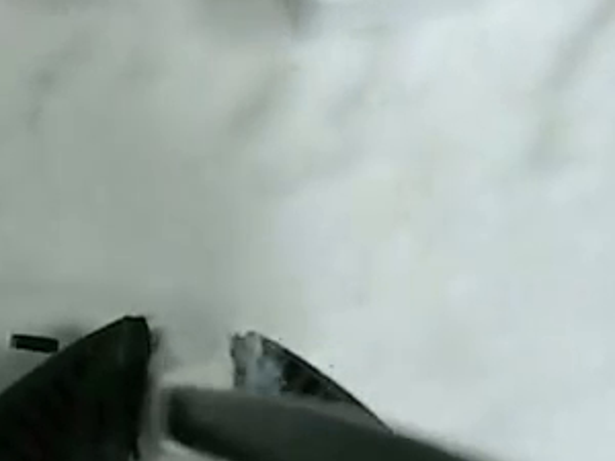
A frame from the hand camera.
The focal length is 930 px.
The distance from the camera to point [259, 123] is 14.8 centimetres.
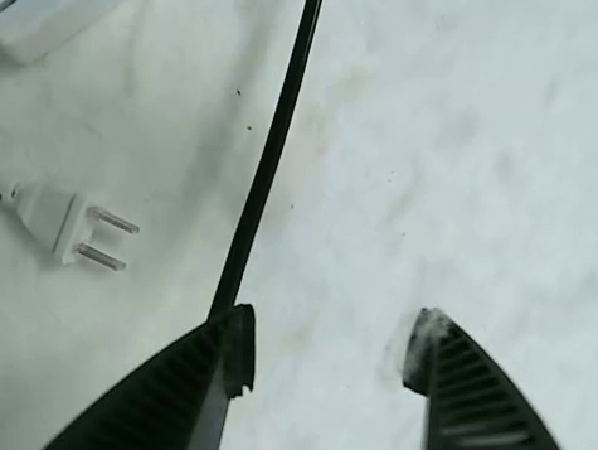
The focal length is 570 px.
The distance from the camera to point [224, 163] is 18.6 centimetres.
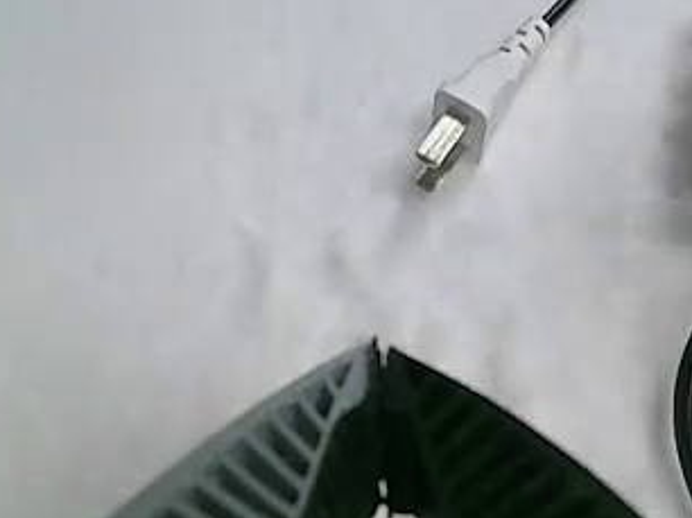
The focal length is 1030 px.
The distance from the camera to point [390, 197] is 21.7 centimetres.
